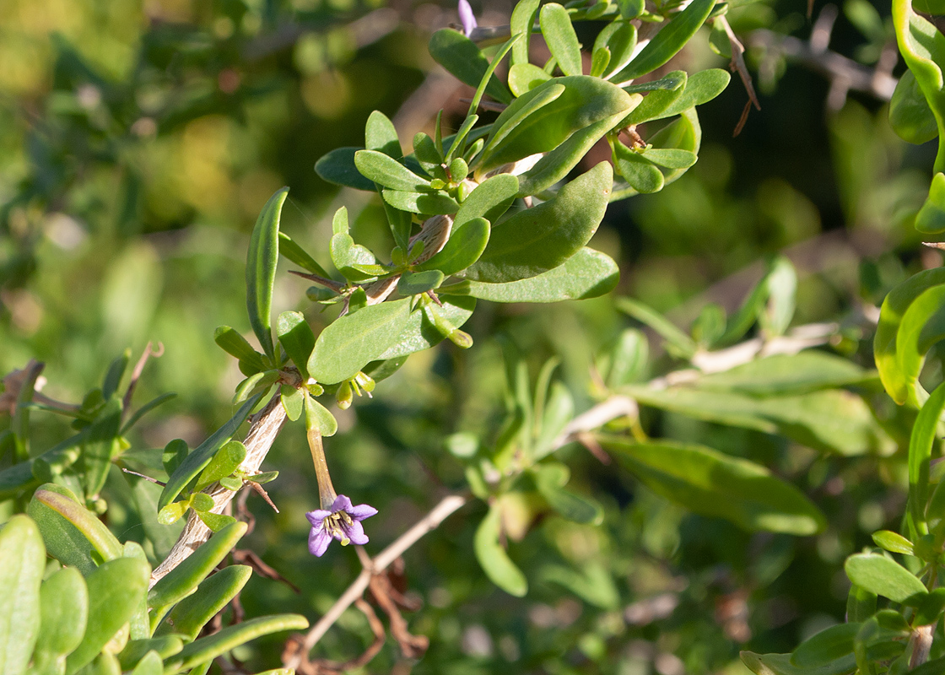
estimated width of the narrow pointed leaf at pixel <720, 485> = 1.2 centimeters
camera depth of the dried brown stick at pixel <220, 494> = 15.3 centimeters
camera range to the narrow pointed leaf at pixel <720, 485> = 20.2 centimeters
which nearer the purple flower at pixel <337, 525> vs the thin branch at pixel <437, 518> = the purple flower
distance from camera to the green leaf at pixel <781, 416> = 20.5 centimeters
